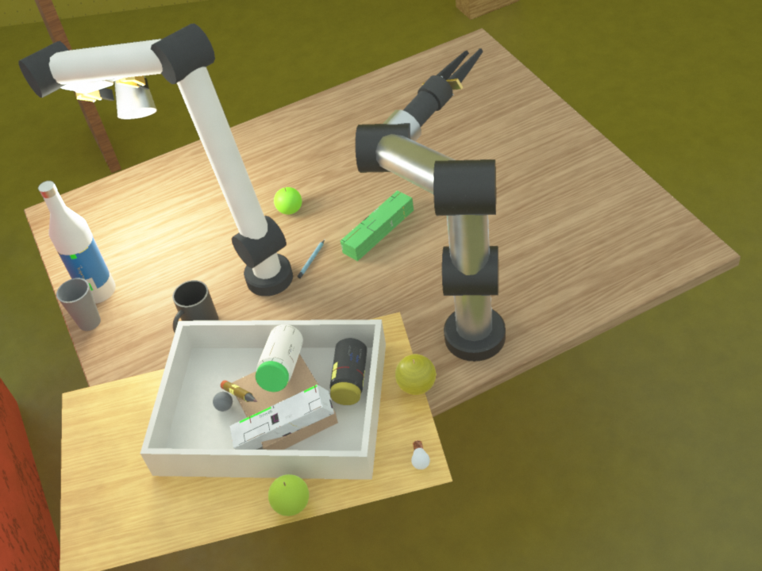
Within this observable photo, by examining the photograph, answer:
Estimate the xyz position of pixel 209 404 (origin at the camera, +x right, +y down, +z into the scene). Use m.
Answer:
(-0.326, 0.226, 1.808)

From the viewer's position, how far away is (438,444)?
1697 millimetres

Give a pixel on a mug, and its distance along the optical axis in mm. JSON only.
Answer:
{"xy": [190, 298], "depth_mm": 1946}

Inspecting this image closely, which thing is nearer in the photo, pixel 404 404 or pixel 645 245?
pixel 404 404

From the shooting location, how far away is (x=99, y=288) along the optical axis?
6.558 feet

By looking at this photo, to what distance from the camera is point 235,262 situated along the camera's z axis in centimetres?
206.0

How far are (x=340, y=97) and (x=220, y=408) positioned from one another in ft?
3.179

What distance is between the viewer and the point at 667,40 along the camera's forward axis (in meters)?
3.432

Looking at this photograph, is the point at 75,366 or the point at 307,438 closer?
the point at 307,438

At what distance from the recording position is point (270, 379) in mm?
1700

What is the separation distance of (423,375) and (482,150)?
2.298ft

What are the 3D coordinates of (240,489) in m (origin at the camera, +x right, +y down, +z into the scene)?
(-0.248, 0.360, 1.680)

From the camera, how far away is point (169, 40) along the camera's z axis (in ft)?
5.365

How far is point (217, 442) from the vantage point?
1.749 meters

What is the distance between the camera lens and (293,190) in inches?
83.22

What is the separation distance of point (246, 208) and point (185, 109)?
1.770 meters

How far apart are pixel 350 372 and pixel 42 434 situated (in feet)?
3.974

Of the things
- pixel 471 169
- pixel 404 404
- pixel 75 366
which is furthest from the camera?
pixel 75 366
